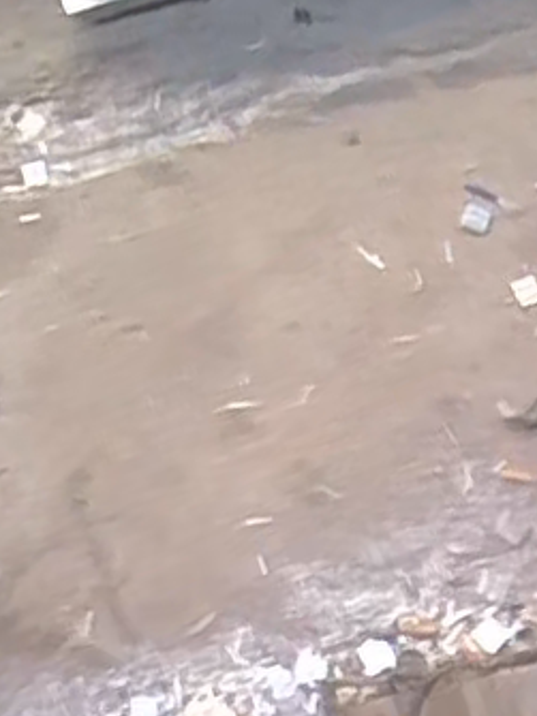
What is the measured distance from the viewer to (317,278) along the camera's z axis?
4.193 ft

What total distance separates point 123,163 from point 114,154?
0.014 meters

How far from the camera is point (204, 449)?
122.6 centimetres

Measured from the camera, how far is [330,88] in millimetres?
1350

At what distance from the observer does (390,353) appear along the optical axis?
1.253 metres

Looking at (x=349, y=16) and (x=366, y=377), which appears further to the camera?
(x=349, y=16)

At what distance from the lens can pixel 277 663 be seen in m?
1.157

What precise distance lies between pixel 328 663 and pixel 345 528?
0.124m

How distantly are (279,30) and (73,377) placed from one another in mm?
460

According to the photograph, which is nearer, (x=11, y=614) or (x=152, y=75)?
(x=11, y=614)

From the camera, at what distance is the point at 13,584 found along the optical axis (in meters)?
1.179

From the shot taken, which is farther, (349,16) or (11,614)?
(349,16)

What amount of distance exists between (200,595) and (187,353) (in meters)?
0.237

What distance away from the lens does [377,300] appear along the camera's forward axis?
1.272 metres

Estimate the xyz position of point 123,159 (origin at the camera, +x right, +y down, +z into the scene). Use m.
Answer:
(-0.156, -0.213, 1.323)

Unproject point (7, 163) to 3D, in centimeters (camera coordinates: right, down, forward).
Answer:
(-27.8, -20.7, 131.1)

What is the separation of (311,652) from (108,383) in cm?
32.2

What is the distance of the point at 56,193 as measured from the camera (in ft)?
4.273

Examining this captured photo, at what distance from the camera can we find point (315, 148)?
1.315 metres

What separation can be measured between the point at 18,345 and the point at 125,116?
284 millimetres

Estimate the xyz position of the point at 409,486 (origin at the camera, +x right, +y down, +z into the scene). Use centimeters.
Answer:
(13.4, 12.2, 121.3)
